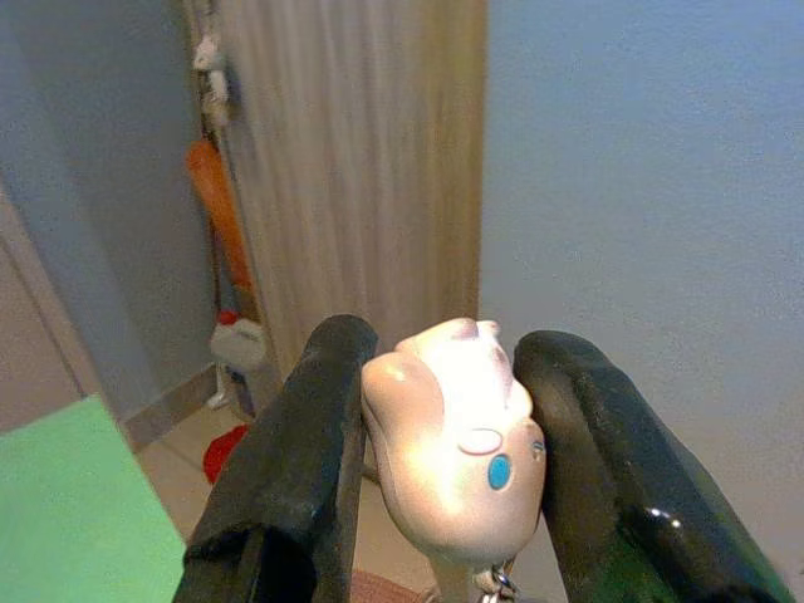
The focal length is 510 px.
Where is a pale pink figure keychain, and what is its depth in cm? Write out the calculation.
Position in the image: (451, 441)
Edge pixels: (420, 333), (494, 564)
Span in the image = sqrt((494 - 420)**2 + (564 - 333)**2) = 243 px
Real span ~ 3.8 cm
Depth = focal length * real span / span in the image = 510 * 3.8 / 243 = 8.0 cm
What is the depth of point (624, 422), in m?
0.065
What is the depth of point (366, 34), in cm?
54.3
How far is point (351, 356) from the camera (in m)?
0.083
